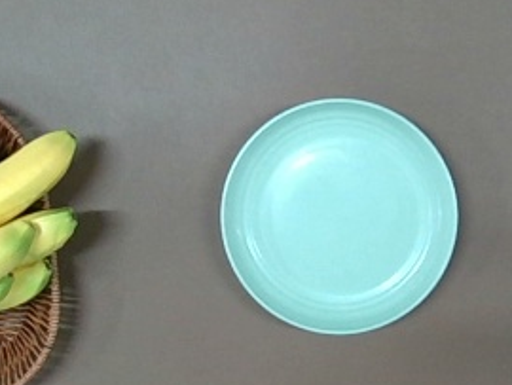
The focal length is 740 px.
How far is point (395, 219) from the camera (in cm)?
63.3
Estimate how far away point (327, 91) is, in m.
0.624
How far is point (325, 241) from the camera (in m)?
0.641
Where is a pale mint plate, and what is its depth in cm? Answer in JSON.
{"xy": [338, 194], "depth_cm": 63.4}
